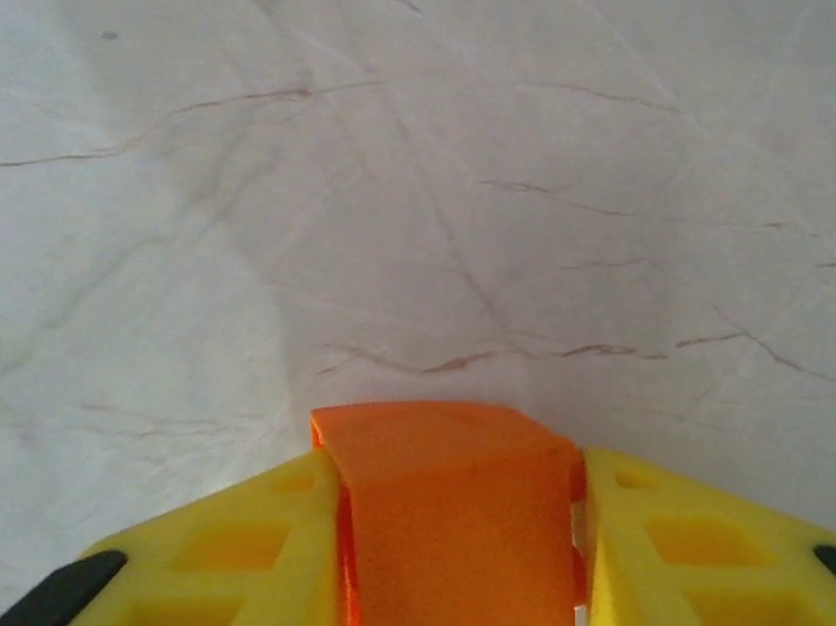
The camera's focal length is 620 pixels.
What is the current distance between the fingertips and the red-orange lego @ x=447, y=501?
roughly 0.015 metres
